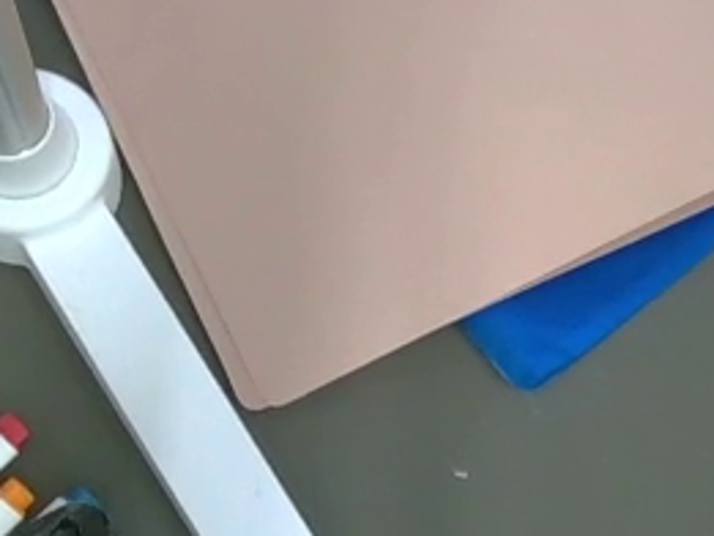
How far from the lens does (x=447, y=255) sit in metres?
0.360

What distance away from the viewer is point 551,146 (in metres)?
0.369

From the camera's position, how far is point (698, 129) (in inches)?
14.57

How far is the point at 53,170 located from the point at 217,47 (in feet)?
0.260

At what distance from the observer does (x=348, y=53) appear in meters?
0.382

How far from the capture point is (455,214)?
364 millimetres

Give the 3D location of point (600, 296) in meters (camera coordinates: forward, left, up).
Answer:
(0.372, -0.086, -0.010)

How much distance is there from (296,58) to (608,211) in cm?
11.9

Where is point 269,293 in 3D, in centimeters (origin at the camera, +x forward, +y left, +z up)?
(35.7, 2.8, -0.9)

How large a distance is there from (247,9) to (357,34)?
39 millimetres

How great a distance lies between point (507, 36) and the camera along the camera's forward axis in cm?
38.3

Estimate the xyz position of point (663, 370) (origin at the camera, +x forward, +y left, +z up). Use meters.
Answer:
(0.371, -0.108, -0.036)

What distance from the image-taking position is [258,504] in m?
0.320

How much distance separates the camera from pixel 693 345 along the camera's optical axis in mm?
376

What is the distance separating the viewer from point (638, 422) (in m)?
0.363

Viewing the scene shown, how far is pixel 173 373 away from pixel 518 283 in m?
0.116

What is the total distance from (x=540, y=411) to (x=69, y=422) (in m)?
0.155

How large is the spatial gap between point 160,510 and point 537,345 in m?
0.137
